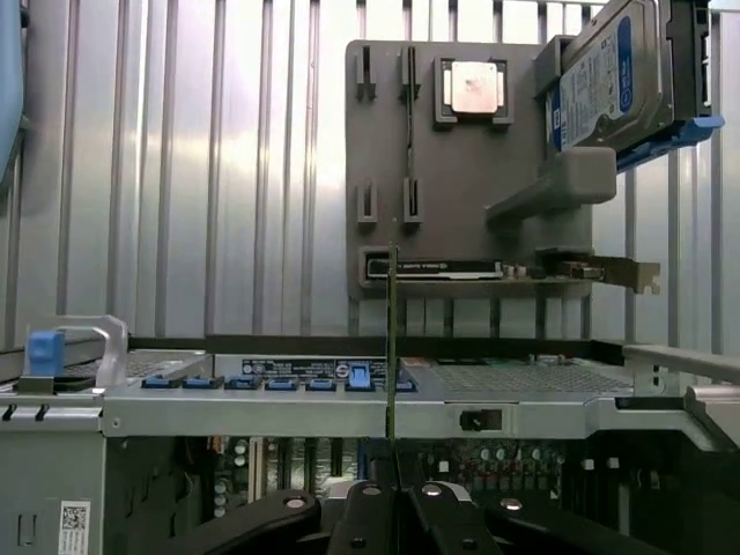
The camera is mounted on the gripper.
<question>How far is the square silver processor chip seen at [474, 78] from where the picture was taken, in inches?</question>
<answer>14.4 inches.</answer>
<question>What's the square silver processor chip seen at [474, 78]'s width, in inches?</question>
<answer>1.5 inches.</answer>
